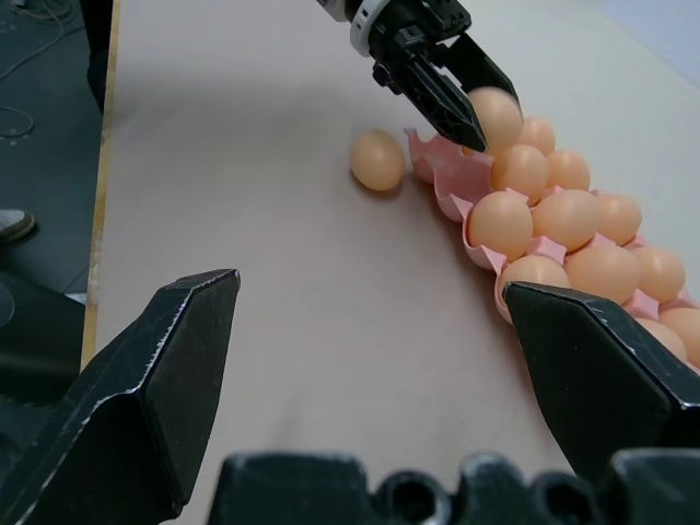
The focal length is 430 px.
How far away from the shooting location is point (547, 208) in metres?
0.28

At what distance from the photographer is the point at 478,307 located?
27.5 centimetres

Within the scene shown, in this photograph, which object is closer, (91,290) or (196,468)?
(196,468)

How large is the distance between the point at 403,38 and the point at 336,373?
204 mm

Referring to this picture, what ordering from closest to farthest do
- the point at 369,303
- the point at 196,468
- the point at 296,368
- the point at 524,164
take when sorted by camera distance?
1. the point at 196,468
2. the point at 296,368
3. the point at 369,303
4. the point at 524,164

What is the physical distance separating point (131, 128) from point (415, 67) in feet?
0.68

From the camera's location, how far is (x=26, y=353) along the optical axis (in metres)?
0.37

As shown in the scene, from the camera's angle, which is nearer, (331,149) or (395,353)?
(395,353)

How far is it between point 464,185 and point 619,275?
4.61 inches

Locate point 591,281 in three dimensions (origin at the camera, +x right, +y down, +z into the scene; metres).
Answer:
(0.147, 0.012, 0.258)

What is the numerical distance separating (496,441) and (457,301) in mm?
87

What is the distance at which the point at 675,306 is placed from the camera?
0.895 feet

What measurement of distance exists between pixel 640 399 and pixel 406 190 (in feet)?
0.92

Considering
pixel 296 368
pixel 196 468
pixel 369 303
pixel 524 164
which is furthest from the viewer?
pixel 524 164

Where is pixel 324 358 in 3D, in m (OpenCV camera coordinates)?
(-0.011, 0.051, 0.226)

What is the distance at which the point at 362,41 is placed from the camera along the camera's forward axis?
11.31 inches

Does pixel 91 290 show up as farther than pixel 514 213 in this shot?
No

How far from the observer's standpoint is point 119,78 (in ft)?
1.16

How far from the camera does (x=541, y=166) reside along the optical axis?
308 millimetres

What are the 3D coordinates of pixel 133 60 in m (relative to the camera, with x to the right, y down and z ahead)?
(-0.185, -0.175, 0.373)

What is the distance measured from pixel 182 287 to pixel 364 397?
15.9 cm

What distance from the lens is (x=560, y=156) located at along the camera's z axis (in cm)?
32.8

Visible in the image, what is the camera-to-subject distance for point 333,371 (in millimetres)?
223
